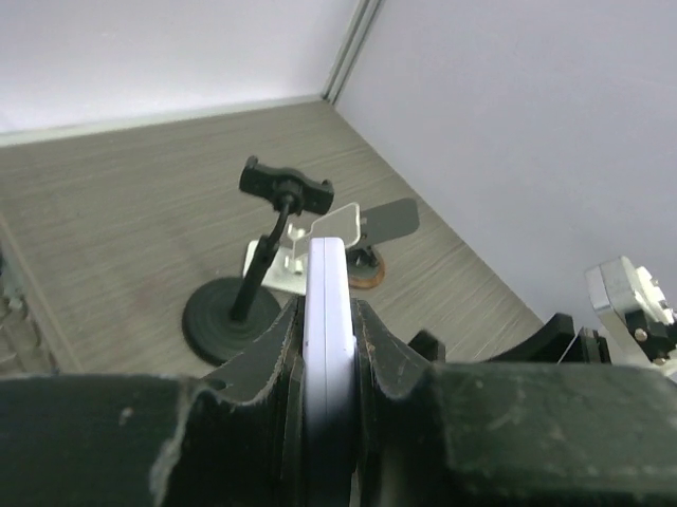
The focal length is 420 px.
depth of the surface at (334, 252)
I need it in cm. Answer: About 13.2 cm.
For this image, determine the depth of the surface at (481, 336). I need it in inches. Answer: About 24.1 in.
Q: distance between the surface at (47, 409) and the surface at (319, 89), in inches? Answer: About 35.8 in.
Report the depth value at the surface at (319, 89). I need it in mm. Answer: About 867 mm.
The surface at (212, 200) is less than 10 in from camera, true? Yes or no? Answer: No.
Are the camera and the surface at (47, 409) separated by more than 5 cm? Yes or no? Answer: No.
